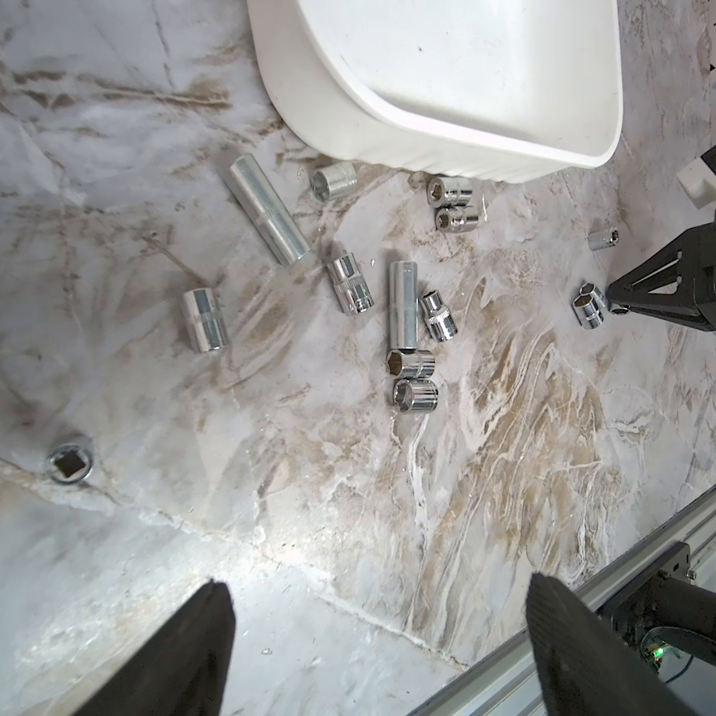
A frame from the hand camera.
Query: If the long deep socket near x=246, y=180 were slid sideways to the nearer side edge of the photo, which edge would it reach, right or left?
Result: left
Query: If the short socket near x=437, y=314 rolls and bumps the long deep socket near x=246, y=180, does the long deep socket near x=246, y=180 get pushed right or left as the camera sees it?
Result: left
